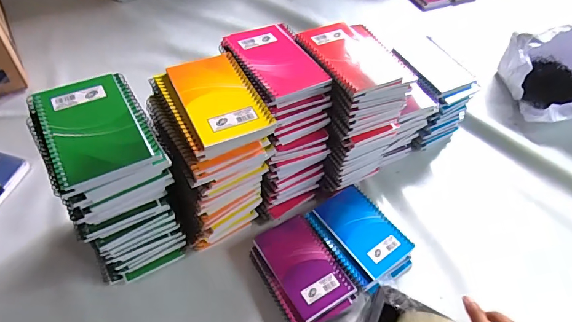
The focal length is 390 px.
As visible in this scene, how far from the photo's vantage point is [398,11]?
102.7 centimetres

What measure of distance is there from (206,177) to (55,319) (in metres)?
0.271

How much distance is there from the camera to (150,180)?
39.7 cm

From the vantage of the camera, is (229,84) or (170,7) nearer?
(229,84)

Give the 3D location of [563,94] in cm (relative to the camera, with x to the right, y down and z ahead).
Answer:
(58.5, -14.0, 82.0)

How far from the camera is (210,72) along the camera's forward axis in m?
0.458

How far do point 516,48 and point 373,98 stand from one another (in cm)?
49.3

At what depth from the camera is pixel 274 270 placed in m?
0.511

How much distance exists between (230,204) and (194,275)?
0.382 ft

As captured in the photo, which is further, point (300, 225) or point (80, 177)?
point (300, 225)

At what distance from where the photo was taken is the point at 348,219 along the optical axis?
573 mm

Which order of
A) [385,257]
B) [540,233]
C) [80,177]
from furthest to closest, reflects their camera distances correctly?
[540,233], [385,257], [80,177]

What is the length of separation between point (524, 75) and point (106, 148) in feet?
2.535

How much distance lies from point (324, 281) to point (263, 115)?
0.782 feet

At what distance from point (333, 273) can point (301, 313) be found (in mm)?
69

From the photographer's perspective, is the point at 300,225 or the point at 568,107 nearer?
the point at 300,225

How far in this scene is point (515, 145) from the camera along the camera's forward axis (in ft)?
2.366

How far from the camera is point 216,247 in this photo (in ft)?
1.804

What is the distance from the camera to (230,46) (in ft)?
1.636

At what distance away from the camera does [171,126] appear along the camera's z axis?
0.433 metres

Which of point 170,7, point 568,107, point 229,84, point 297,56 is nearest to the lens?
point 229,84

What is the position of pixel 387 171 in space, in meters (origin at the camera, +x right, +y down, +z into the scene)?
(0.174, 0.018, 0.669)

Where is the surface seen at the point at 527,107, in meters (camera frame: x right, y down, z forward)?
(0.489, -0.108, 0.788)
